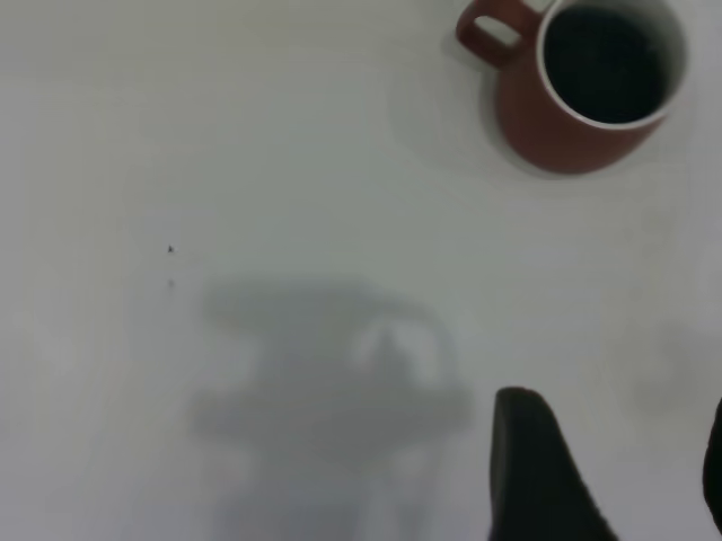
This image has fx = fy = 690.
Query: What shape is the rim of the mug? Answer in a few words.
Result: Round
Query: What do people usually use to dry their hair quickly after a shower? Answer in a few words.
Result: A hair dryer
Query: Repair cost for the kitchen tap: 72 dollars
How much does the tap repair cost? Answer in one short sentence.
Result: The tap repair costs 72 dollars.
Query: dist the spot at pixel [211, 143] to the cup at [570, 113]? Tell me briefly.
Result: Close to 0.217m.
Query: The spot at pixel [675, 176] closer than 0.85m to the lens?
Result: yep
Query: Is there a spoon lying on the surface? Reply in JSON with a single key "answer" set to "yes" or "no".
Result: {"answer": "no"}
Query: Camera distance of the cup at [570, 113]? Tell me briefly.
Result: 0.351m, roughly.
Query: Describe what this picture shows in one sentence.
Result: A reddish-brown mug stands on a pale, slightly shiny surface, with dark gripper fingers at the lower right and a blurry shadow or reflection below.
